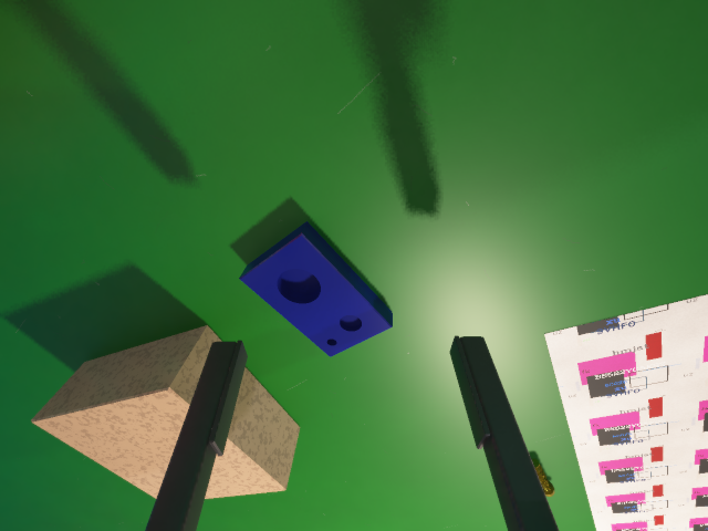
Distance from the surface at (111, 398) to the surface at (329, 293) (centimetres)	12
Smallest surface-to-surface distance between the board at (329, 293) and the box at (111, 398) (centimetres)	5
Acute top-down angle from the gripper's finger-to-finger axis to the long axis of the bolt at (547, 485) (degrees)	61
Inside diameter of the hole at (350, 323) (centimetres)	1
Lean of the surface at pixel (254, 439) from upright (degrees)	0
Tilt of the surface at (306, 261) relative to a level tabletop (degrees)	0
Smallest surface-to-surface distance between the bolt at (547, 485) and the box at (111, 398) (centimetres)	15
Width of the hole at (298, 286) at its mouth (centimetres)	2
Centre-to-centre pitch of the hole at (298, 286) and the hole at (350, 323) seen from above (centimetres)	3
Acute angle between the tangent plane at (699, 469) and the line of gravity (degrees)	90
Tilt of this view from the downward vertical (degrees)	35
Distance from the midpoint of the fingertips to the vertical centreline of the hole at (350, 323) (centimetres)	2
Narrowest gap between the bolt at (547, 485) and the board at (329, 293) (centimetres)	16
